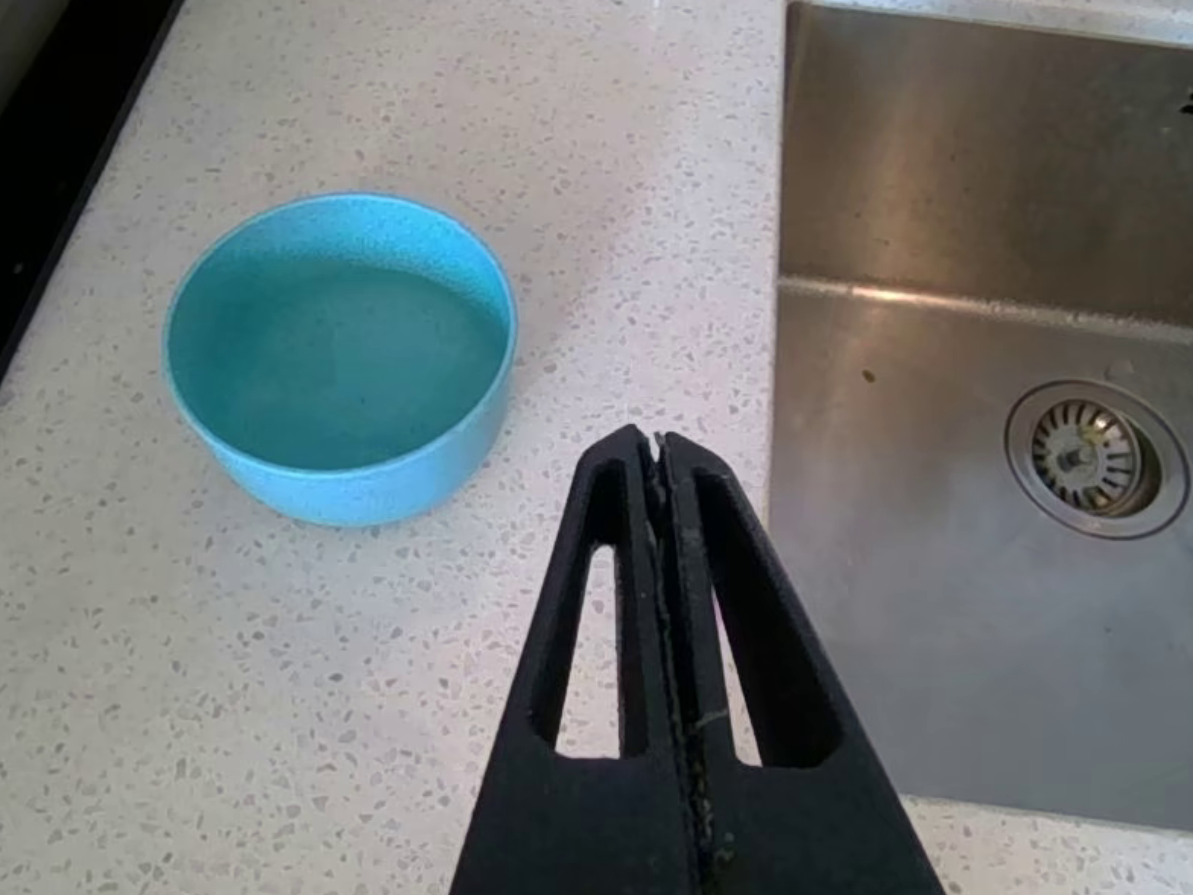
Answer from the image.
The width across the teal-blue bowl works out to 12.4 cm.
The distance between the lens and the teal-blue bowl is 37.8 cm.
The photo places the sink at a depth of 50.7 cm.
